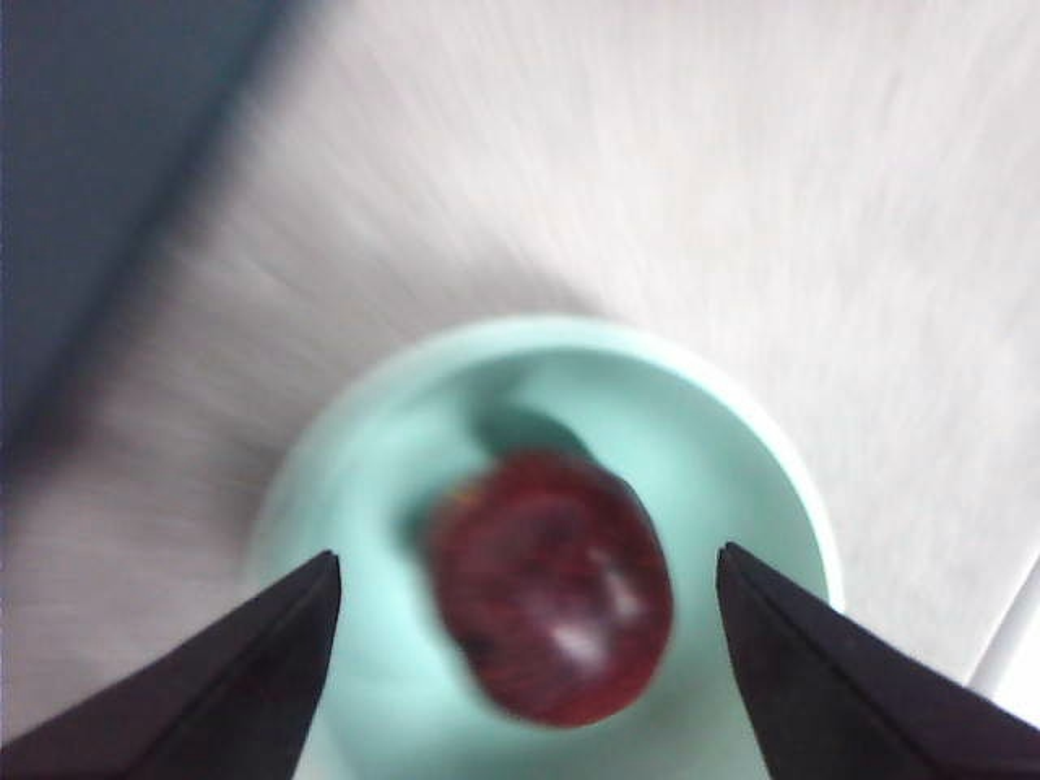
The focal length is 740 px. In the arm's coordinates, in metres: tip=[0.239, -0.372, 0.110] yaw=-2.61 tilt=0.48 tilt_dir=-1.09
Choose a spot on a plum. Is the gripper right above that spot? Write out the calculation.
Plum: pixel (551, 587)
Where the gripper would land: (534, 553)
Offset right in the image ≈ 0.003 m
Offset up in the image ≈ -0.006 m
Image right, in the arm's axes = (cos(yaw), sin(yaw)) = (cos(-2.61), sin(-2.61)) = (-0.862, -0.507)
Image up, in the arm's axes = (-sin(yaw), cos(yaw)) = (0.507, -0.862)
Move = offset right * image right + offset up * image up = 0.003 * (-0.862, -0.507) + (-0.006) * (0.507, -0.862) = (-0.006, 0.004) m
Goal = tip + move = (0.239, -0.372) + (-0.006, 0.004) = (0.233, -0.368) m
Distance to move = sqrt((-0.006)^2 + 0.004^2) = 0.007 m
Lined up (within 0.02 m)? 0.007 < 0.02, so yes
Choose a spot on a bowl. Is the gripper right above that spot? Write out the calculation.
Bowl: pixel (740, 441)
Where the gripper would land: (534, 553)
Offset right in the image ≈ 0.045 m
Offset up in the image ≈ 0.023 m
Image right, in the arm's axes = (cos(yaw), sin(yaw)) = (cos(-2.61), sin(-2.61)) = (-0.862, -0.507)
Image up, in the arm's axes = (-sin(yaw), cos(yaw)) = (0.507, -0.862)
Move = offset right * image right + offset up * image up = 0.045 * (-0.862, -0.507) + 0.023 * (0.507, -0.862) = (-0.027, -0.043) m
Goal = tip + move = (0.239, -0.372) + (-0.027, -0.043) = (0.212, -0.415) m
Distance to move = sqrt((-0.027)^2 + (-0.043)^2) = 0.051 m
Lined up (within 0.02 m)? 0.051 >= 0.02, so no
